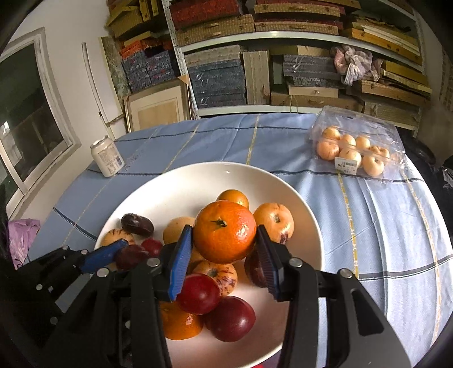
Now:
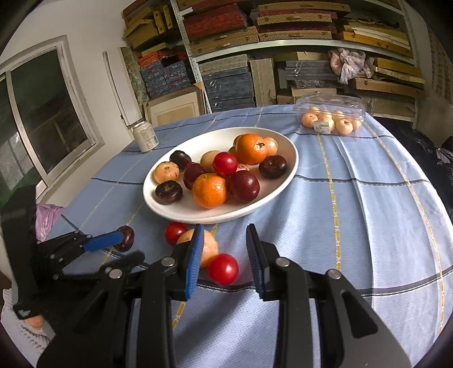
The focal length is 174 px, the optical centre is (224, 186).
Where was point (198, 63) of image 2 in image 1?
[184, 53]
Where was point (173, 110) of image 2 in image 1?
[154, 106]
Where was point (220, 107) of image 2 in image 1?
[207, 104]
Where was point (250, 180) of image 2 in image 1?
[242, 324]
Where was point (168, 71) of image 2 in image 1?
[151, 62]
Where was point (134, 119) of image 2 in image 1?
[113, 116]
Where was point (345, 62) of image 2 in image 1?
[352, 62]
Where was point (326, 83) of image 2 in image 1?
[328, 82]
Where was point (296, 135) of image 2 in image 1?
[309, 176]
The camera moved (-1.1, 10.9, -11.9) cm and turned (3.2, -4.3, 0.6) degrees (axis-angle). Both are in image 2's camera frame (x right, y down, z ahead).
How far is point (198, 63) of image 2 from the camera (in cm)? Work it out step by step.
In image 1: (184, 53)
Lens distortion: too large to triangulate
Estimated depth ≈ 115.2 cm
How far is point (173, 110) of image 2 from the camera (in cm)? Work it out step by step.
In image 1: (154, 106)
Lens distortion: too large to triangulate
Estimated depth ≈ 136.0 cm
